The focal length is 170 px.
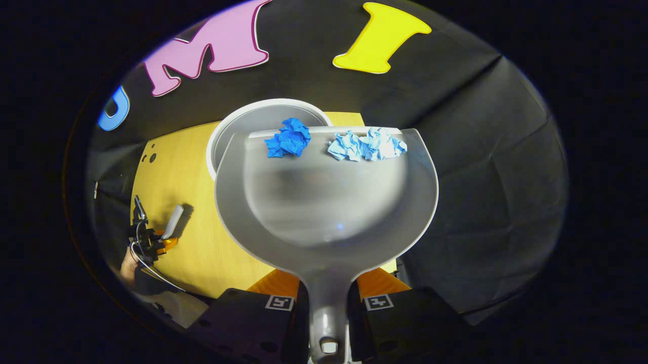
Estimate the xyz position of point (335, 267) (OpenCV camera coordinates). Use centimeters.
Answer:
(0.8, 7.3, 11.2)

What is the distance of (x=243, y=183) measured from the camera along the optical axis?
162mm

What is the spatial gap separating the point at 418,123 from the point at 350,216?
709 millimetres

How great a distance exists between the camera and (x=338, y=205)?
16.2 cm

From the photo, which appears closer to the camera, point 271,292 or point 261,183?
point 271,292

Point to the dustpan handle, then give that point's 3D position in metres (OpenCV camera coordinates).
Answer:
[326, 308], at (0.001, 0.082, 0.069)

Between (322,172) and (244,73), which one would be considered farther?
(244,73)

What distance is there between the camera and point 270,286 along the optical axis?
83mm

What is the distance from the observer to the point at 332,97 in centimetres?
45.8

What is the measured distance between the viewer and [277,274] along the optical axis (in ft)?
0.33

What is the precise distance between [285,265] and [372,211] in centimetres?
10.1

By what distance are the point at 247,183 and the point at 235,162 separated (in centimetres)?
3.1

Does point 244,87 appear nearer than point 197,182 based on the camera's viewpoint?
Yes

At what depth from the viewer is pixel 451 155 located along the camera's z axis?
519 mm

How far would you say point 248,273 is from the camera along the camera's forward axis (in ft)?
1.18

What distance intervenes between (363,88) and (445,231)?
2.484ft

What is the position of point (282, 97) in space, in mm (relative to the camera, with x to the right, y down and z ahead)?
(-128, -302, 404)

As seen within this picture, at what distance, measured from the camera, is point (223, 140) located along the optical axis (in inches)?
9.80
